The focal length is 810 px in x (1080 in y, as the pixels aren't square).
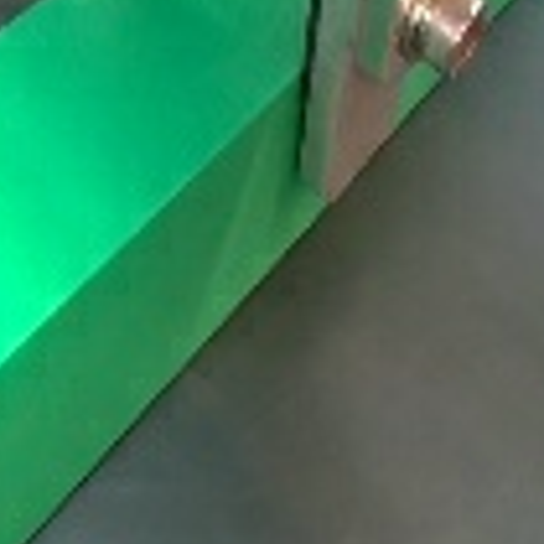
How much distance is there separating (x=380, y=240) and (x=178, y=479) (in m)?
0.055

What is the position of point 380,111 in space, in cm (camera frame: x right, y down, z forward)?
(2.0, -2.3, 15.3)

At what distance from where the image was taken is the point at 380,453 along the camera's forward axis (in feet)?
0.453

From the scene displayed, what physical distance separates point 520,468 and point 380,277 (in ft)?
0.116

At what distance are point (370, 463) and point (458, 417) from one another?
0.017 meters

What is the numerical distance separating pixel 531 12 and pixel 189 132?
0.106 m

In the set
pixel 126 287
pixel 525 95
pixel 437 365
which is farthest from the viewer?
pixel 525 95

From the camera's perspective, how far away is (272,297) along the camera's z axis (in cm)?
15.1

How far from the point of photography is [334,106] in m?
0.137

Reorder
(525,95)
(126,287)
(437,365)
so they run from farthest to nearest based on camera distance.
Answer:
(525,95) → (437,365) → (126,287)

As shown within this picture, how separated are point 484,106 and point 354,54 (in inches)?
2.37

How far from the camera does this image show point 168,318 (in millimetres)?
143

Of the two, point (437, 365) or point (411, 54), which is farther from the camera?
point (437, 365)

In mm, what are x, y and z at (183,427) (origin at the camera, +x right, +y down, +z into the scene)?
(-15, 19, 136)

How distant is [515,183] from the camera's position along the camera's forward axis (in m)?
0.170

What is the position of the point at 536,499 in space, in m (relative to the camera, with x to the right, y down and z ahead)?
(0.042, 0.028, 0.137)

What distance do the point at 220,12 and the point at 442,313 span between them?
0.190 feet

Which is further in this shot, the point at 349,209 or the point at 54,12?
the point at 349,209

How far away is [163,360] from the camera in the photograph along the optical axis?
0.136 meters

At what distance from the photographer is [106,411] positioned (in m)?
0.139

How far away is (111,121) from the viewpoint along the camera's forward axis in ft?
0.422

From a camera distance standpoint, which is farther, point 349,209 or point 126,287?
point 349,209

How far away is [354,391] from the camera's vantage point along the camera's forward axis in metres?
0.143
